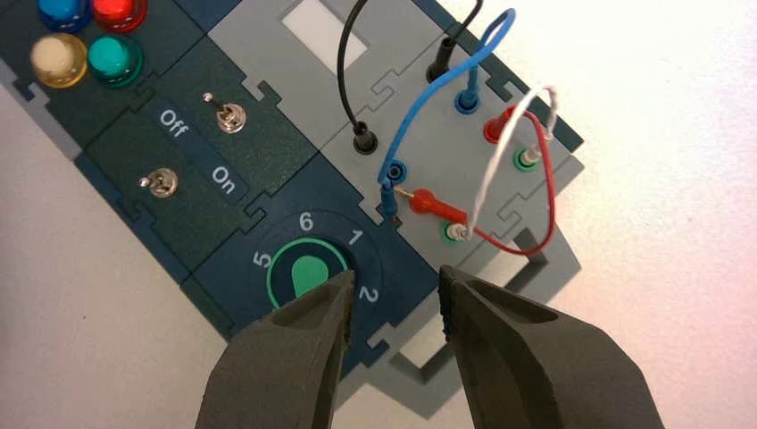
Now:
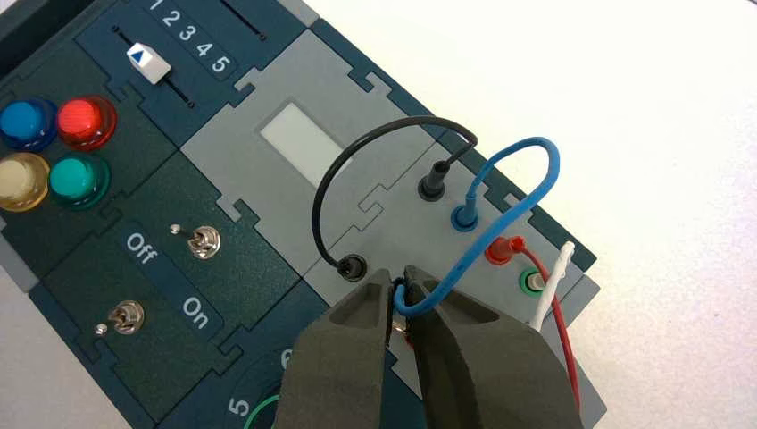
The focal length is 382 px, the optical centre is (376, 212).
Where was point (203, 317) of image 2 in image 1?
[230, 184]
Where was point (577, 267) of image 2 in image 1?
[563, 146]
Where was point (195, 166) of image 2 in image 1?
[222, 50]
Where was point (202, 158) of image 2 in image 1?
[228, 43]
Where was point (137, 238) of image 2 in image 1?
[170, 114]
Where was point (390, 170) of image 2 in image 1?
[401, 57]
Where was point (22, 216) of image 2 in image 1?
[63, 92]
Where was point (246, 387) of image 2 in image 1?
[269, 243]
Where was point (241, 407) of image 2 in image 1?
[264, 260]
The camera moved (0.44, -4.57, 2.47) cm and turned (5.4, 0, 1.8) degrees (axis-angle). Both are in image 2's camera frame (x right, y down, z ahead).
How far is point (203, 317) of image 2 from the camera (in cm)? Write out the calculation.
In image 1: (230, 184)
Lens distortion: small
With the camera's turn undone = (230, 184) rotated by (-5.4, 0, -1.8) degrees = (230, 225)
Disparity in y = 225 - 317 = -92 px
Pixels from centre = 225 - 212 = 13 px
Depth = (focal length × move down - pixels from centre × move ahead) / disparity = (382 × (-4.57) - 13 × 2.47) / (-92) = (-1745.74 - 32.11) / (-92) = -1777.85 / (-92) = 19.3 cm
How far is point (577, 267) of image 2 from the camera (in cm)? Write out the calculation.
In image 1: (563, 146)
Lens distortion: small
With the camera's turn undone = (563, 146) rotated by (-5.4, 0, -1.8) degrees = (559, 177)
Disparity in y = 177 - 267 = -90 px
Pixels from centre = 177 - 212 = -35 px
Depth = (focal length × move down - pixels from centre × move ahead) / disparity = (382 × (-4.57) - (-35) × 2.47) / (-90) = (-1745.74 - (-86.45)) / (-90) = -1659.29 / (-90) = 18.4 cm
